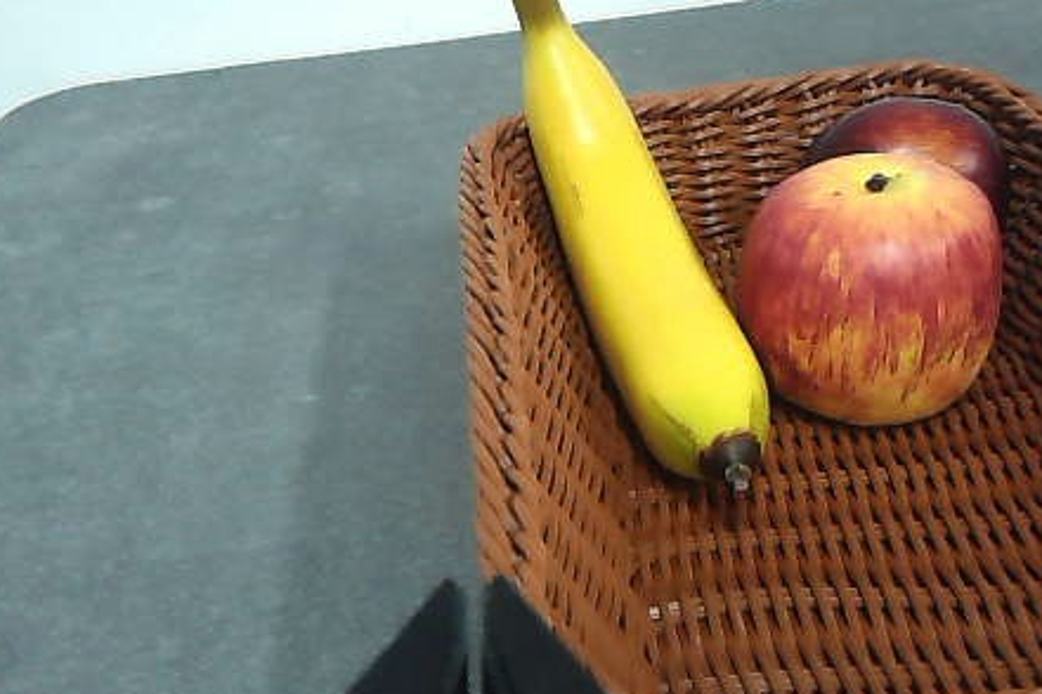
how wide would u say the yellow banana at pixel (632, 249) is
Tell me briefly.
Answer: Just about 38 millimetres.
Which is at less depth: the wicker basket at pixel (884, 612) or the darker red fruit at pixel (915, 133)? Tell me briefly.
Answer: Closer: the wicker basket
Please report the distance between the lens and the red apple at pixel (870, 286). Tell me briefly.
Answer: Depth: 277 millimetres.
